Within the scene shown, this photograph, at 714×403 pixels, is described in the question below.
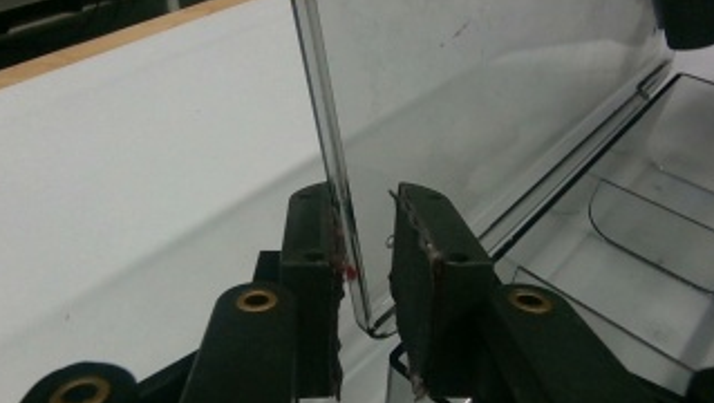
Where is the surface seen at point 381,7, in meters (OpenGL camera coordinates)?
(0.004, 0.033, -0.083)

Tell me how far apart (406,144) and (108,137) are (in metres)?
0.203

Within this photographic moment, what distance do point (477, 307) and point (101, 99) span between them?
0.268 meters

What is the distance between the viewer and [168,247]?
19.0 centimetres

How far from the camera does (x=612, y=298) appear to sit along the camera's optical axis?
0.581 ft

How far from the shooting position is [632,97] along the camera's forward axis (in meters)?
0.194

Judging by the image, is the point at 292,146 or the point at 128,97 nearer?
the point at 292,146

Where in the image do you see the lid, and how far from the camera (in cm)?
[498, 66], 11.6 cm

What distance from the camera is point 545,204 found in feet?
0.479

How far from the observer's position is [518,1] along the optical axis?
4.41 inches

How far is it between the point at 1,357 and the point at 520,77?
0.602 feet

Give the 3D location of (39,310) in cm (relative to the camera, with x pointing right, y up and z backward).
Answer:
(-11.5, -3.9, -16.7)

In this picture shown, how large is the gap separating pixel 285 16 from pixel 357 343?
27.3cm

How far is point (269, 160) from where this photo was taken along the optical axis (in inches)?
9.15

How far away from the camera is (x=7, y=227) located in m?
0.196

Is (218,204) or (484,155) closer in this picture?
(484,155)

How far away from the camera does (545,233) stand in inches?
7.61

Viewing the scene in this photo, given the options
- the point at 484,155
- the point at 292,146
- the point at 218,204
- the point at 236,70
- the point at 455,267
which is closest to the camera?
the point at 455,267
